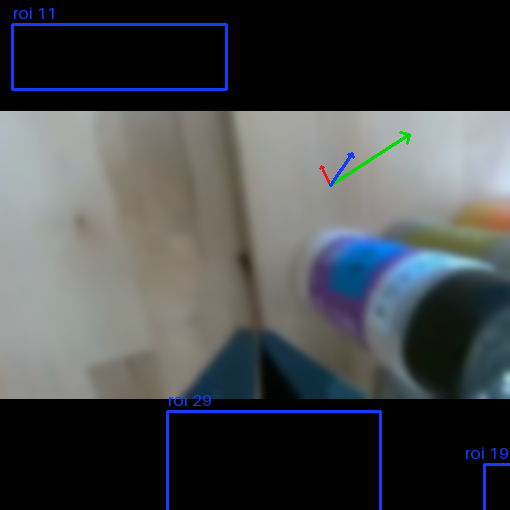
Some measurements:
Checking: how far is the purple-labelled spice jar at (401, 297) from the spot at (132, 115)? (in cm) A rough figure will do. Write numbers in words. seventeen centimetres
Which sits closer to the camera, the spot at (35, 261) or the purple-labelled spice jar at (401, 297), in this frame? the purple-labelled spice jar at (401, 297)
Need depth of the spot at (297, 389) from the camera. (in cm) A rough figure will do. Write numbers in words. seven centimetres
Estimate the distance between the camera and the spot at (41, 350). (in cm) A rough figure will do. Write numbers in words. twenty-one centimetres
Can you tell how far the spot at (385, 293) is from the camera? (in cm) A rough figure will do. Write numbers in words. fourteen centimetres
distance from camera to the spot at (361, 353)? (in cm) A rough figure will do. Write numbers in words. twenty-three centimetres
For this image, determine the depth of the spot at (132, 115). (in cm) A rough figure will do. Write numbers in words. twenty-one centimetres
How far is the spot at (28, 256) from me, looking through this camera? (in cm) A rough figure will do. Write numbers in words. twenty centimetres
